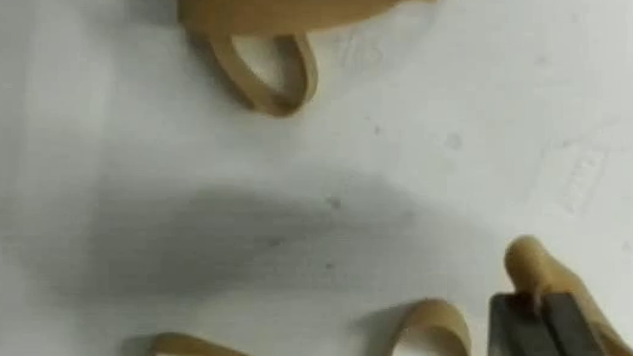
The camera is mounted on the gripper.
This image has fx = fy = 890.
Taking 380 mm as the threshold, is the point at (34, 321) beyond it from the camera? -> no
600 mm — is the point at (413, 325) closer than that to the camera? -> yes
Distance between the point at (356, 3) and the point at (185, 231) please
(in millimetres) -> approximately 89 mm
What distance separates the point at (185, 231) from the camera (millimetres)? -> approximately 260 mm
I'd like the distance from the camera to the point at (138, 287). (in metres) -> approximately 0.270 m
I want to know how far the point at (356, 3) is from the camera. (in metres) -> approximately 0.209 m
